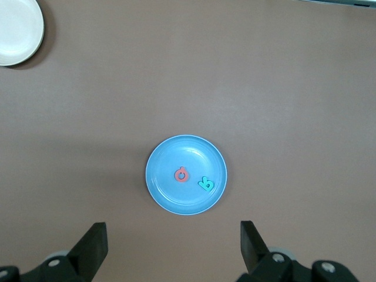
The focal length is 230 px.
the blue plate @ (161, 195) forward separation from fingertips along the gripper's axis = 39.2 cm
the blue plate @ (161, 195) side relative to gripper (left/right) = Left
